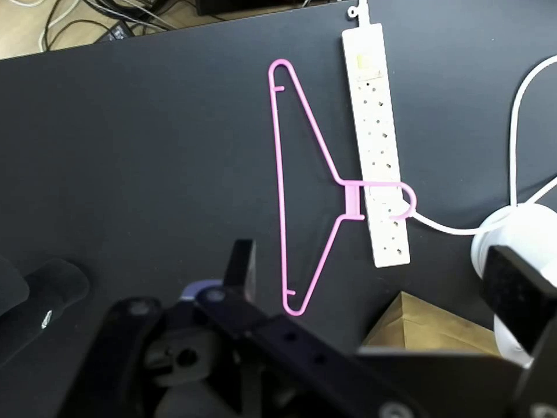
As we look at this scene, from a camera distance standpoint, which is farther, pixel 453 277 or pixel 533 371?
pixel 453 277

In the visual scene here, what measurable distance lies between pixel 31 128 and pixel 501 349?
2.425ft

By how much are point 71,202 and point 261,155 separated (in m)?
0.313

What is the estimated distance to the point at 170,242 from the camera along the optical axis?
67.8 centimetres

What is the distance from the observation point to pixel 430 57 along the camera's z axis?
56.8 cm

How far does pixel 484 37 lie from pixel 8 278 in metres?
0.701

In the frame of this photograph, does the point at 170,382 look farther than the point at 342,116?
No

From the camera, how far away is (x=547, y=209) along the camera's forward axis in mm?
585

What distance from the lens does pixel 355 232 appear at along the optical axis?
2.105ft

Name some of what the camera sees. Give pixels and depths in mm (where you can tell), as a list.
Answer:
- white power strip (376, 127): 575 mm
- pink clothing hanger (352, 200)
- white cable (513, 127)

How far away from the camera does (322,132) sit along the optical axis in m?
0.608

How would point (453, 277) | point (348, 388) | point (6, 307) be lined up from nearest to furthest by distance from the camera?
point (348, 388) < point (6, 307) < point (453, 277)

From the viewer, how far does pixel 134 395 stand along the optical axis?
0.083 metres

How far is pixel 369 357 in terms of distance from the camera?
96 mm

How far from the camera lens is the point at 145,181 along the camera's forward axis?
656 millimetres

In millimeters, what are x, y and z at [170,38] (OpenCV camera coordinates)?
(-150, -237, 598)

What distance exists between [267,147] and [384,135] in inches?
6.61

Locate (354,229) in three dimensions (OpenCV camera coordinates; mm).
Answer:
(115, 30, 640)
